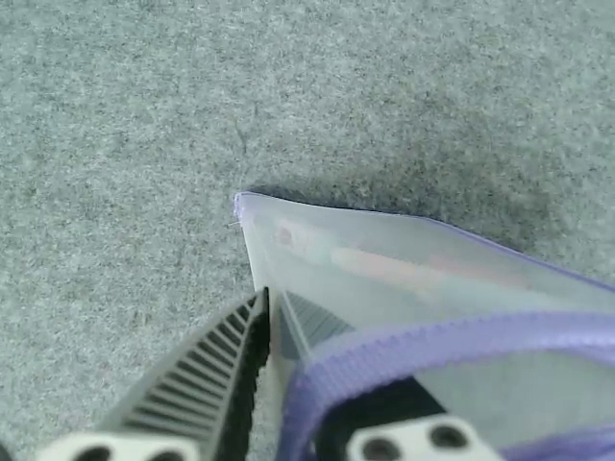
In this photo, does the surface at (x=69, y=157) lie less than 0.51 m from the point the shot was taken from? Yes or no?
yes
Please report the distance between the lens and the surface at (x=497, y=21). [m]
approx. 0.315 m
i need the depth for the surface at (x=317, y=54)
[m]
approx. 0.304 m
